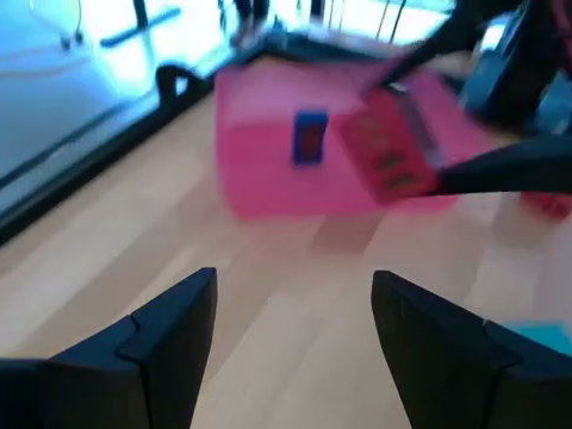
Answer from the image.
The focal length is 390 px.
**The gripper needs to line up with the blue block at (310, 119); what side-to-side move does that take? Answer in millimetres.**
right: 42

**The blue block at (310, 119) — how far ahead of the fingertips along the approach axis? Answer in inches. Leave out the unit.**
12.0

